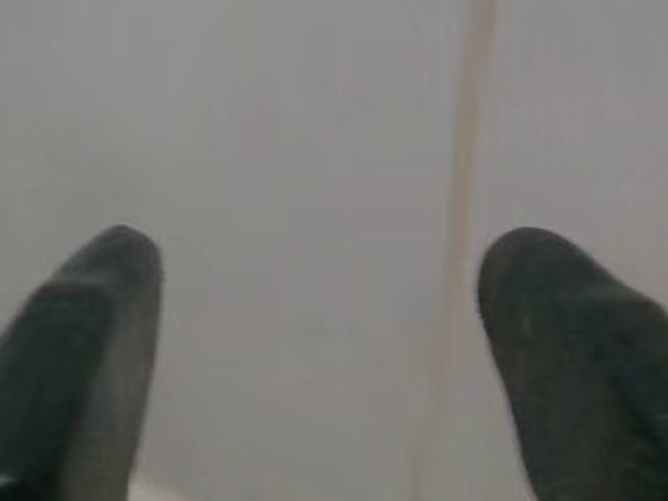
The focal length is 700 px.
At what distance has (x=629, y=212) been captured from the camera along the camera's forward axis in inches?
9.56

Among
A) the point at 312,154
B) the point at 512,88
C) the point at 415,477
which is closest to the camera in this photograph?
the point at 512,88

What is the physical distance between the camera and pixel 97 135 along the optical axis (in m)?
0.313

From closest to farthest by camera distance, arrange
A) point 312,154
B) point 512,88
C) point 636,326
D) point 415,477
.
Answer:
1. point 636,326
2. point 512,88
3. point 312,154
4. point 415,477

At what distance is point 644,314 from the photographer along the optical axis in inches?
3.03

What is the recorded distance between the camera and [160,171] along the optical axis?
0.314m

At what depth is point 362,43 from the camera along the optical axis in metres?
0.232

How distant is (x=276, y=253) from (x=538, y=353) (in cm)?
24.6

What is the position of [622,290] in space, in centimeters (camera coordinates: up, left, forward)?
(-0.4, -3.2, 8.2)

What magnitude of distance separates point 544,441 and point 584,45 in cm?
15.7

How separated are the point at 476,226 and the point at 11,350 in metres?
0.225

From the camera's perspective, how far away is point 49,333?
6.5cm

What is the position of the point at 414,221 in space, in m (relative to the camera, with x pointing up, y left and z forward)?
(0.012, -0.031, 0.281)

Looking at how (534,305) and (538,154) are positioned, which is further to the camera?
(538,154)

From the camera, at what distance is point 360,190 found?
280 mm

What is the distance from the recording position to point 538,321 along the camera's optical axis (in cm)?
8.6

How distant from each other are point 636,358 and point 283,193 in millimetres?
234

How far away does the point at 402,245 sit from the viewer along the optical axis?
11.50 inches

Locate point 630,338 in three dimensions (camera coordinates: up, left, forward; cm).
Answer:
(-0.9, -2.9, 7.3)

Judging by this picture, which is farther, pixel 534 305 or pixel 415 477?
pixel 415 477

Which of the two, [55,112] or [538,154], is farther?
[55,112]

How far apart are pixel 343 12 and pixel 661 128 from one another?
104mm

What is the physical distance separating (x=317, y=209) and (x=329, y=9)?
0.302ft
